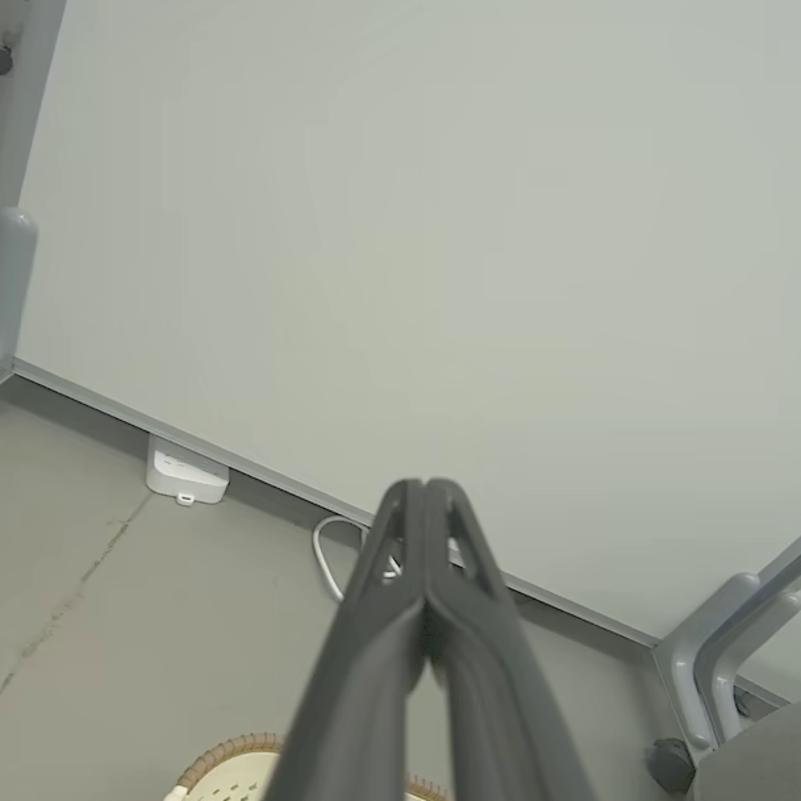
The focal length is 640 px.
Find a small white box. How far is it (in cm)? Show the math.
Position in the image: (187, 478)
Edges: (149, 462), (223, 493)
Size in pixels = √((223 − 149)² + (493 − 462)²) = 80 px
True size ≈ 9.4 cm
Distance from the camera = focal length × true size / size in pixels = 640 × 9.4 / 80 = 75.2 cm
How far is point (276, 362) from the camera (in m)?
0.71
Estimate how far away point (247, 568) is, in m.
0.76
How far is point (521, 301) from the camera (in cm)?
66.6
